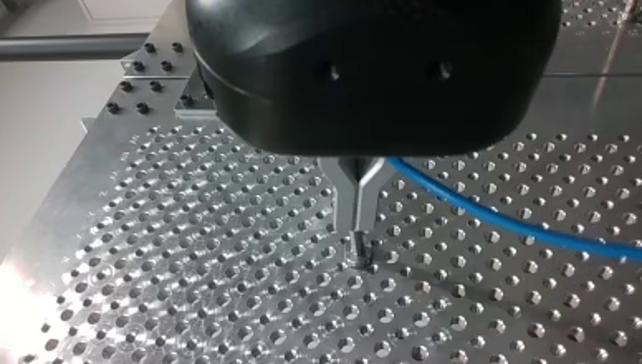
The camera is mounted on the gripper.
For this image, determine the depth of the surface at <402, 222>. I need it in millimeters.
330

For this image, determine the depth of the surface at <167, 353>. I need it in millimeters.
292

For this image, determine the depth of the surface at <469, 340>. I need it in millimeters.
272

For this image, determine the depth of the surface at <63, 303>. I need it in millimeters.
325

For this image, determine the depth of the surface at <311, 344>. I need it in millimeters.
285

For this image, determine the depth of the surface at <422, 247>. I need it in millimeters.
315

